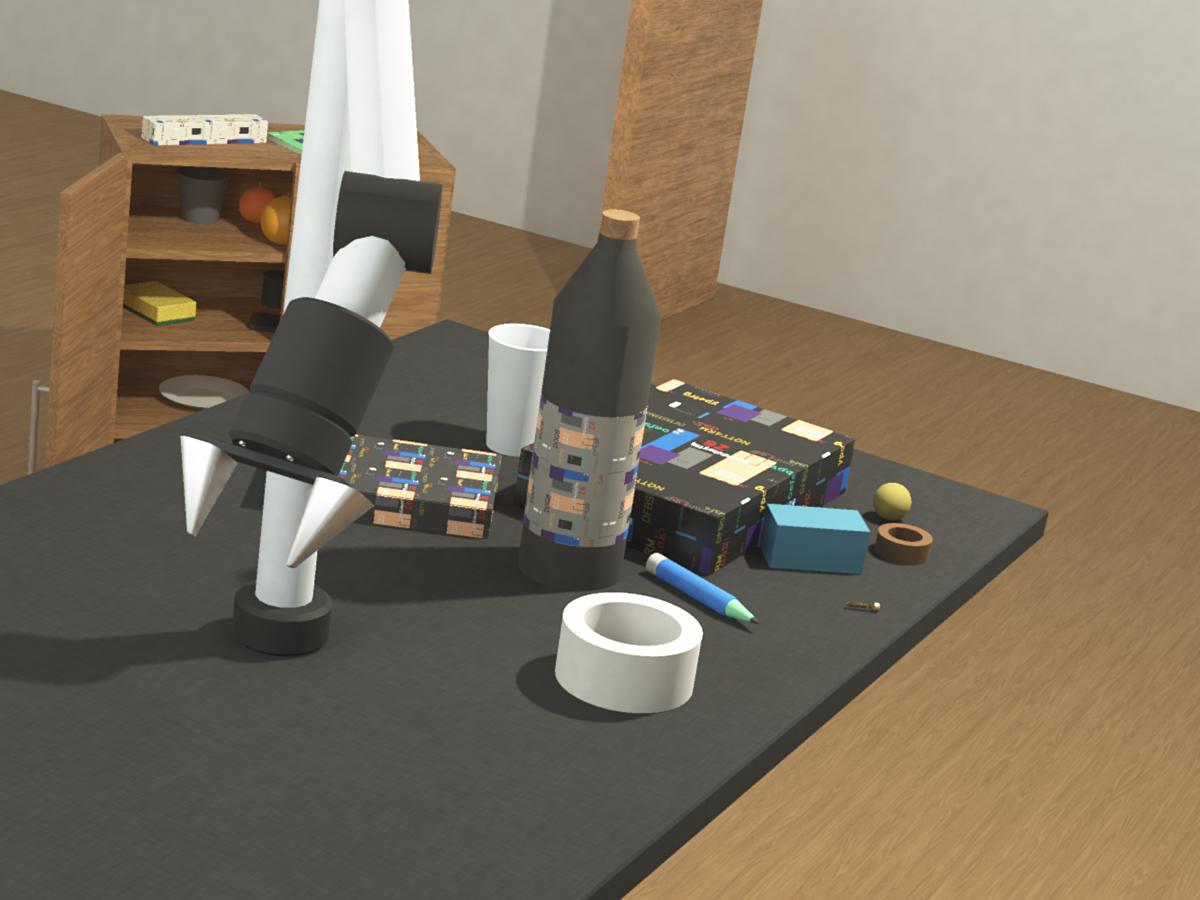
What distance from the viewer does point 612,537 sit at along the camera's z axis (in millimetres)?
1895

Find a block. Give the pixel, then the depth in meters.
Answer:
(814, 539), 1.996 meters

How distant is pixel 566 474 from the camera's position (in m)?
1.865

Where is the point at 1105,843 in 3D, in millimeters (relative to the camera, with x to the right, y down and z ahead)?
(753, 586, 3420)

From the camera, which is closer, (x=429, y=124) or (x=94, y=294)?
(x=94, y=294)

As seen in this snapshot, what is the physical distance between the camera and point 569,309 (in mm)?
1829

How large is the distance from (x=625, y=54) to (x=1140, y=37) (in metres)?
1.205

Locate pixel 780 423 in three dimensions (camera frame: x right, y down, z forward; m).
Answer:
(0.172, -0.025, 2.186)

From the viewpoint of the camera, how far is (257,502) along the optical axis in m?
1.979

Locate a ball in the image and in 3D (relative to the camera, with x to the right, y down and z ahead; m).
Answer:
(892, 501), at (0.271, 0.048, 2.123)

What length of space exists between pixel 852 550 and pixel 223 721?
2.074 ft

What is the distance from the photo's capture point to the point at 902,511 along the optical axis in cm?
212.7

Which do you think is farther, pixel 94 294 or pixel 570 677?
pixel 94 294

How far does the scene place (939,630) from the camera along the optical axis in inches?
159.63

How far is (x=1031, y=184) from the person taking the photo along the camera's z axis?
545.8 centimetres

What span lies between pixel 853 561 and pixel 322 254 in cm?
60.5

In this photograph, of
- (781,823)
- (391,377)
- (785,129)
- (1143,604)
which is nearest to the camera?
(391,377)

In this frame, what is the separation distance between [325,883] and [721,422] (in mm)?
836

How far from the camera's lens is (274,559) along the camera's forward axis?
1.703m
